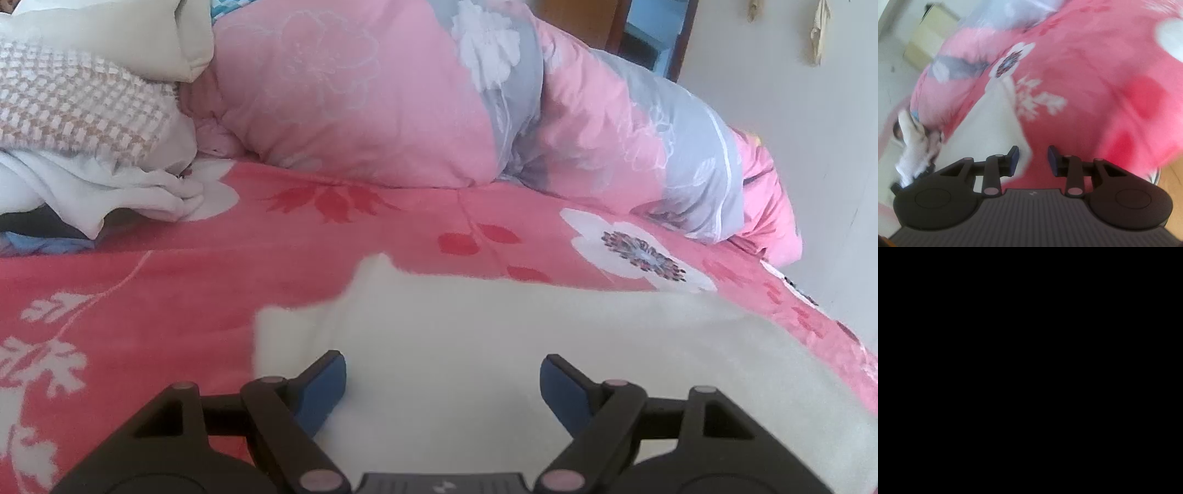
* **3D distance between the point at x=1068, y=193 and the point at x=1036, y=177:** 9.5 cm
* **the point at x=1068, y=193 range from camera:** 5.6 cm
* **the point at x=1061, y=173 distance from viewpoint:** 9.6 cm
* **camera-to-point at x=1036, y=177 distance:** 14.5 cm
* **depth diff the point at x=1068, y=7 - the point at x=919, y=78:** -18.4 cm
